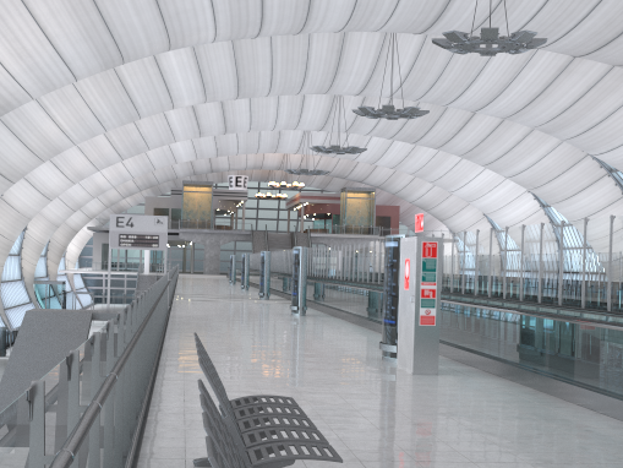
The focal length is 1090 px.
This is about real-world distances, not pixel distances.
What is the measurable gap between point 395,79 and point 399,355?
49191 mm

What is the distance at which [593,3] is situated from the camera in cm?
4389

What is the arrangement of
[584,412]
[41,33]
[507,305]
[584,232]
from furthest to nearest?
[41,33] > [507,305] > [584,232] > [584,412]

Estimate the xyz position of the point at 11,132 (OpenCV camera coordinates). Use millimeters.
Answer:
(-16295, -5481, 58852)

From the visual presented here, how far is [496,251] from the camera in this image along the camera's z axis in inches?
803

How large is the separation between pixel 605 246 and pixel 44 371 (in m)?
14.1

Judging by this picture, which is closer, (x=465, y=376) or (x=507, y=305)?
(x=465, y=376)

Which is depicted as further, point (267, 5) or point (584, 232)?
point (267, 5)

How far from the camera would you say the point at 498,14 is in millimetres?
45474

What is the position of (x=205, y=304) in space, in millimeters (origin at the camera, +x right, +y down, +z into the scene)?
(-3484, 2304, 35410)

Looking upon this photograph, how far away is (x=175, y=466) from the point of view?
289 inches

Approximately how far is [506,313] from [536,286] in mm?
3651

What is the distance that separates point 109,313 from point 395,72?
37.5 meters

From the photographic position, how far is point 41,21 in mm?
40398

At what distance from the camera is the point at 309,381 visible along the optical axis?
12966 mm

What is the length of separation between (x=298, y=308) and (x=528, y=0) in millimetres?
20696

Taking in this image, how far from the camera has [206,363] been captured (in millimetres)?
6073

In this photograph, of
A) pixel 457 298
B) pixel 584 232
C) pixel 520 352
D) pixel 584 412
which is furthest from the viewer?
pixel 457 298

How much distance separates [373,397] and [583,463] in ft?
12.6

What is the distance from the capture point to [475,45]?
1525 inches

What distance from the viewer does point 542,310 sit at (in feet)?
55.3

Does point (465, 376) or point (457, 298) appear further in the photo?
point (457, 298)

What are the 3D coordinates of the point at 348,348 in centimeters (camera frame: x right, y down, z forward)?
(62, 194, 1840)
